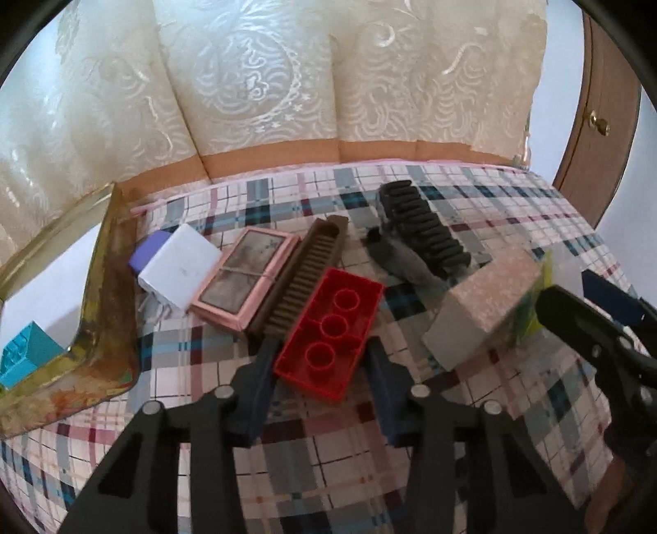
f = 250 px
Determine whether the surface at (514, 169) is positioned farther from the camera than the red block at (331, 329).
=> yes
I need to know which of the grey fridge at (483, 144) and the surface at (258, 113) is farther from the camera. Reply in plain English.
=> I don't see the grey fridge anywhere in the frame.
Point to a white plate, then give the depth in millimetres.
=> No white plate in view, so I can't say.
